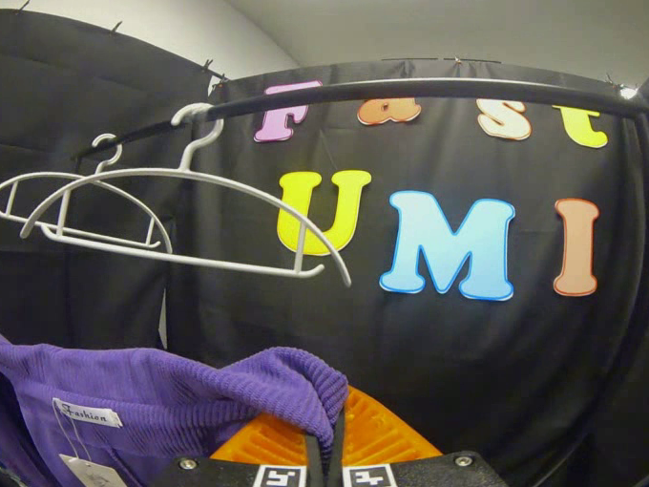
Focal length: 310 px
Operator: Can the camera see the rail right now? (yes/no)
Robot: yes
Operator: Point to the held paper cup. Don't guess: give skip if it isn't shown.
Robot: skip
